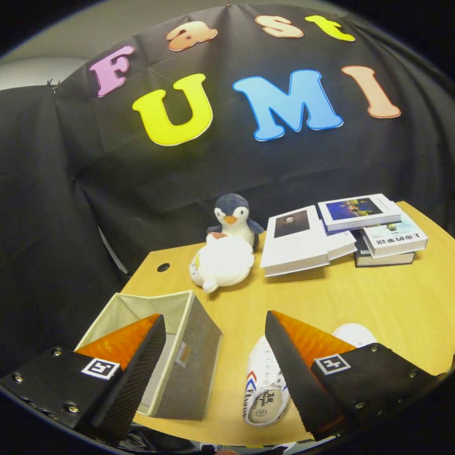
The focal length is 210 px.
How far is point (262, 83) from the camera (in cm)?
53.2
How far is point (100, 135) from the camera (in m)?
0.753
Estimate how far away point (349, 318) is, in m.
0.318
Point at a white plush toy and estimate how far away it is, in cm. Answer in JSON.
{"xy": [220, 264], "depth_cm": 51.5}
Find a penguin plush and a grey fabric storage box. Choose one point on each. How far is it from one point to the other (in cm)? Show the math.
Penguin plush: pixel (231, 210), depth ≈ 57.9 cm
Grey fabric storage box: pixel (181, 380), depth ≈ 21.5 cm
Gap across the image ≈ 32.2 cm
Depth gap = 57.9 − 21.5 = 36.4 cm
Distance = √(gap across the image² + depth gap²) = √(32.2² + 36.4²) = 48.6 cm
